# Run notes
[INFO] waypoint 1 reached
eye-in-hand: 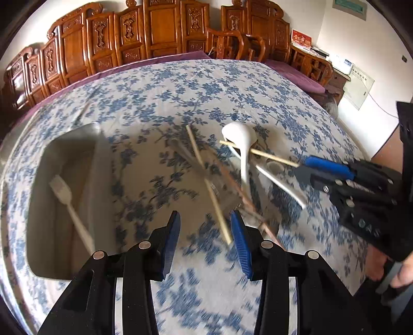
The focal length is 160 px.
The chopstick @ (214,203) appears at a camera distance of 18.5 cm.
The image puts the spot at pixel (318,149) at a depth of 25.8 cm.
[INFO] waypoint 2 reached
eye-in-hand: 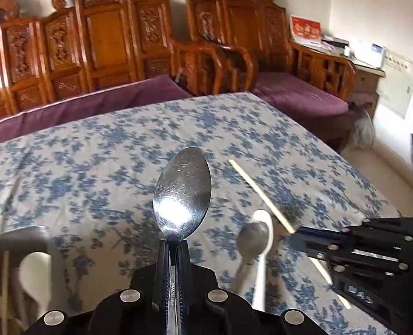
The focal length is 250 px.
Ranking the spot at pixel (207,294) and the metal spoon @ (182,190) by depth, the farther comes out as the metal spoon @ (182,190).
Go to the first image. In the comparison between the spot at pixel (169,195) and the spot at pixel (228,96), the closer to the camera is the spot at pixel (169,195).
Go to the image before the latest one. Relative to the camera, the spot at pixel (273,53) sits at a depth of 102.2 cm.
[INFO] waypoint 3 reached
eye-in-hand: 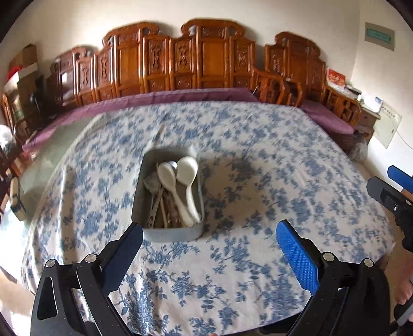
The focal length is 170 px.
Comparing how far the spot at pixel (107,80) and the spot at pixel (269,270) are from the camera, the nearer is the spot at pixel (269,270).
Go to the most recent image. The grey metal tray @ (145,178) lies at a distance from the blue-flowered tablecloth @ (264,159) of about 31.0 cm.
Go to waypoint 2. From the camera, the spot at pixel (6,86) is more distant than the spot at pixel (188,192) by 78.5 cm.
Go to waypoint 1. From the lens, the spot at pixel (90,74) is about 76.1 cm away.
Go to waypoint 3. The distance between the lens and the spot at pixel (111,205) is 31.9 cm.
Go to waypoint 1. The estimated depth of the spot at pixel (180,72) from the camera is 41.0 cm.
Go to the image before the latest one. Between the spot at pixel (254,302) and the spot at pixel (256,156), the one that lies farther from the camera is the spot at pixel (256,156).
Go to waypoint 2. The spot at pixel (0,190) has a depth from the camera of 36.4 cm.
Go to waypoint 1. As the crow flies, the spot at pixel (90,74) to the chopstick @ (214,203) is 130.5 cm.
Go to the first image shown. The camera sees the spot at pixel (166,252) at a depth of 7.7 cm.
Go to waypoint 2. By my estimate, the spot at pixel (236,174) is 43.6 cm from the camera.
